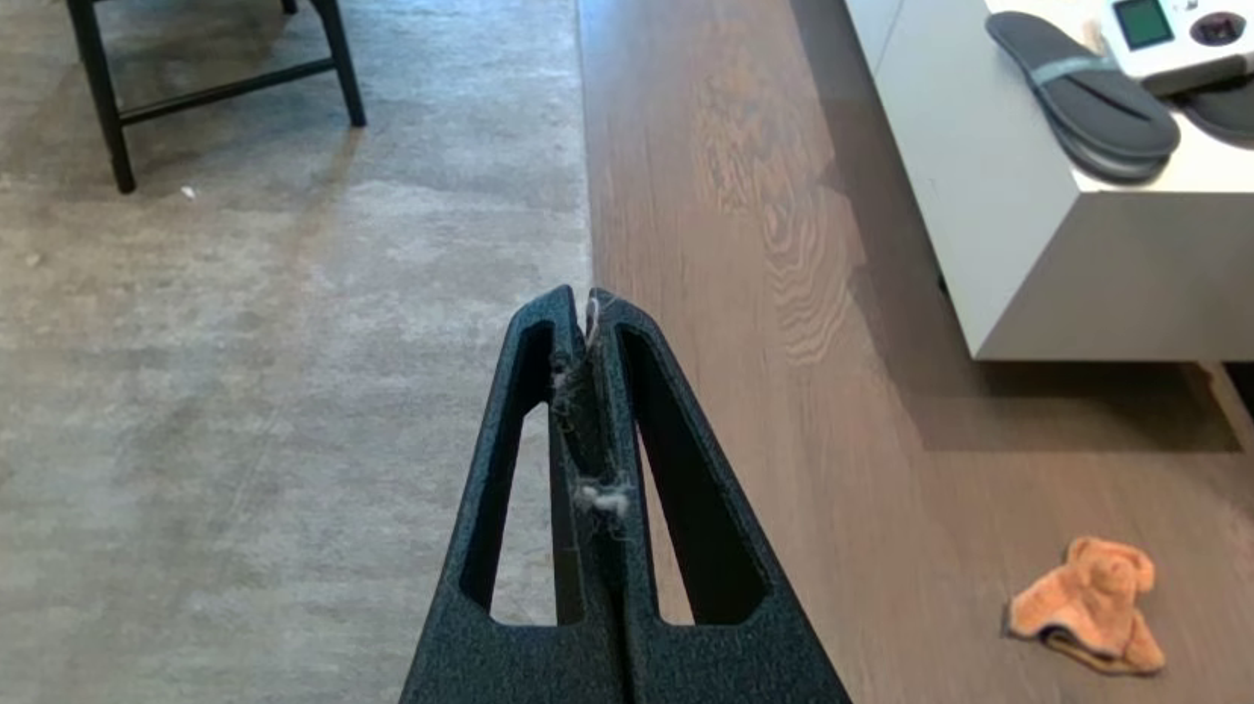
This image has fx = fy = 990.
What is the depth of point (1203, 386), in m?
1.386
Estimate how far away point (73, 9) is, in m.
1.372
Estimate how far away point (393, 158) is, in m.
1.642
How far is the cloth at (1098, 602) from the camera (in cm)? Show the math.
Real span ≈ 15.5 cm
Endpoints: (1076, 659), (1123, 543)
Apparent span = √((1123 − 1076)² + (659 − 543)²) = 125 px
Distance = focal length × real span / apparent span = 990 × 15.5 / 125 = 122.8 cm
